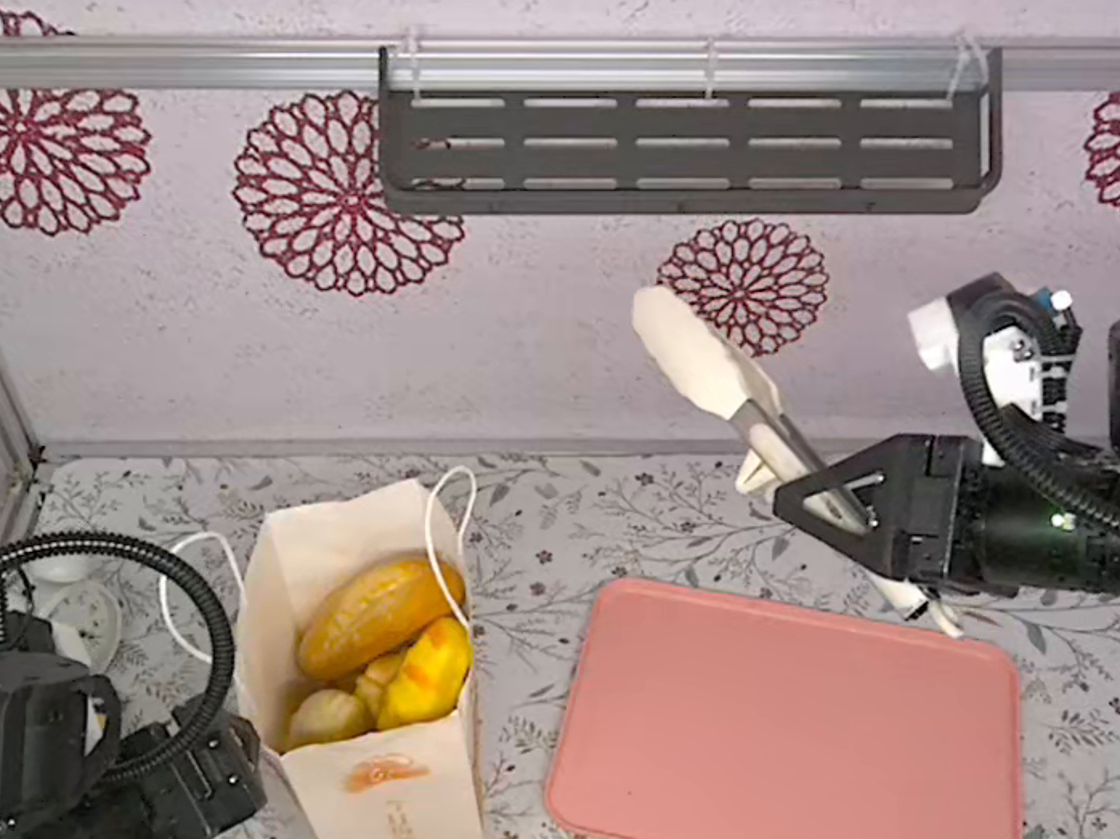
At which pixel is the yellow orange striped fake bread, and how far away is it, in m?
(437, 666), 0.795 m
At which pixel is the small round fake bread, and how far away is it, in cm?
(326, 714), 80.7 cm
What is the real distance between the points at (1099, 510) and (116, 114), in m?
0.867
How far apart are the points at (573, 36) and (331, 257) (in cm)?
30.7
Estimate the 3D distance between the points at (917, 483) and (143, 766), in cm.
39.5
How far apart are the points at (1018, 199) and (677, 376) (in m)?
0.604
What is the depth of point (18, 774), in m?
0.482
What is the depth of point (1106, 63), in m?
0.946
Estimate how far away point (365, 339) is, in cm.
118.2
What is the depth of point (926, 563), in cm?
52.3
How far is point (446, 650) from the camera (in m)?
0.792
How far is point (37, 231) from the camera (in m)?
1.077
